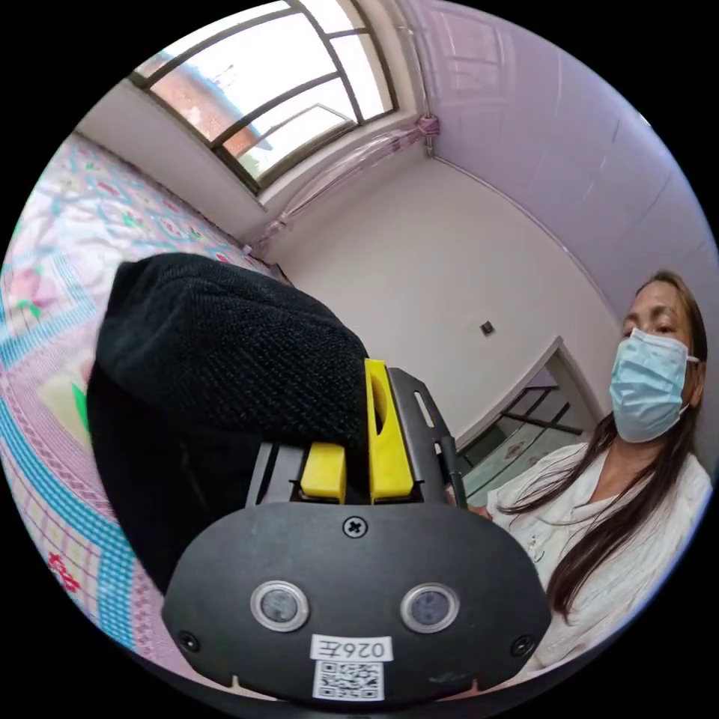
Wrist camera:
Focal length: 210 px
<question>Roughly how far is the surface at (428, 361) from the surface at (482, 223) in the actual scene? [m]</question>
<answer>1.376 m</answer>
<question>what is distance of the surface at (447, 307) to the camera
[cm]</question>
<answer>Approximately 159.5 cm.</answer>
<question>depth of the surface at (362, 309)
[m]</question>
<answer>That's 1.742 m.</answer>
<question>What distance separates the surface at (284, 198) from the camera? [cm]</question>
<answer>137.1 cm, roughly.</answer>
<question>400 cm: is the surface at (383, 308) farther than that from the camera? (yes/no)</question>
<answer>No.</answer>
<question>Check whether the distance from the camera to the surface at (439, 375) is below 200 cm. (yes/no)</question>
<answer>Yes.</answer>
